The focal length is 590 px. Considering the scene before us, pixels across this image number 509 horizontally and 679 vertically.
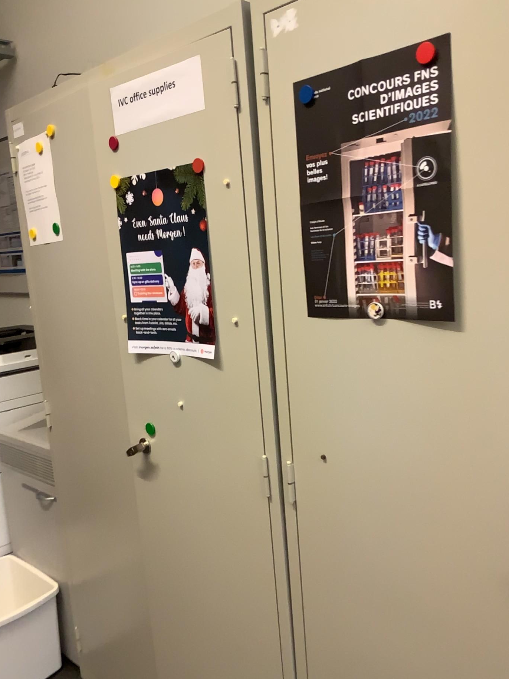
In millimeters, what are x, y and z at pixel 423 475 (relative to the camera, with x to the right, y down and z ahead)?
(286, 231, 1005)

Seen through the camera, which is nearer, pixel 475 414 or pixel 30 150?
pixel 475 414

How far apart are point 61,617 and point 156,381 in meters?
1.20

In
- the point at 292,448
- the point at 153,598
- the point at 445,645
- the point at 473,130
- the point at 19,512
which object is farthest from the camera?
the point at 19,512

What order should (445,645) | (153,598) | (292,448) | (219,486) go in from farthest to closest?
(153,598) → (219,486) → (292,448) → (445,645)

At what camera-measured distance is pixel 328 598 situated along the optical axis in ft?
3.96

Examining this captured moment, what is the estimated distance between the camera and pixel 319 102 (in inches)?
40.1

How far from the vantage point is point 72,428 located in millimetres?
1812

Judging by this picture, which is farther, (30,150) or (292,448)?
(30,150)

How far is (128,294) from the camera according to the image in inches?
57.1

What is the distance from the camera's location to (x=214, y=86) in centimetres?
118

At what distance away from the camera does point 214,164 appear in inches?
47.8

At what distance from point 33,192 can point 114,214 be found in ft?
1.43

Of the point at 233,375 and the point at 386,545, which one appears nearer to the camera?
the point at 386,545

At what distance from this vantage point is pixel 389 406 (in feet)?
3.37

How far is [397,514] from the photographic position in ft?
3.46

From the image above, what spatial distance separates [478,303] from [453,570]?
0.46 meters

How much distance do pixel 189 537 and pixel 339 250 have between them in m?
0.85

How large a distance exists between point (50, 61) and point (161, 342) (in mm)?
1717

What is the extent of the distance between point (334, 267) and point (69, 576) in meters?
1.55

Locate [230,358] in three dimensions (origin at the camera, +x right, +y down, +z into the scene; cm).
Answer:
(-5, 4, 128)

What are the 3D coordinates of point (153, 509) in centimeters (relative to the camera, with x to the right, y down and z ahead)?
(-27, 45, 156)

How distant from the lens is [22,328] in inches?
106
